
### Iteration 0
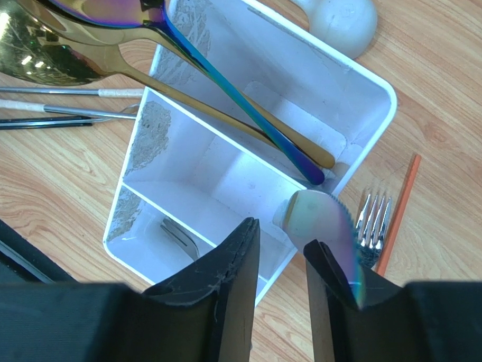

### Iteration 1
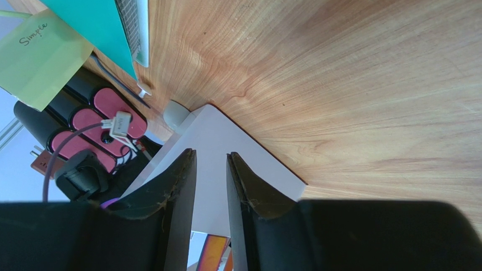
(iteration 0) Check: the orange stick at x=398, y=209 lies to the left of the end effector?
no
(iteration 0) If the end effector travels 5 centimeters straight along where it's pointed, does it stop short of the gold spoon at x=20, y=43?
no
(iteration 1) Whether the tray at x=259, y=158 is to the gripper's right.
yes
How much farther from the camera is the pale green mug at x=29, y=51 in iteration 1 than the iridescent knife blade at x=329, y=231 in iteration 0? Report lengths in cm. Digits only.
17
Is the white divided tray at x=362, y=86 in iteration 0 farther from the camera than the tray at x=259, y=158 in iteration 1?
no
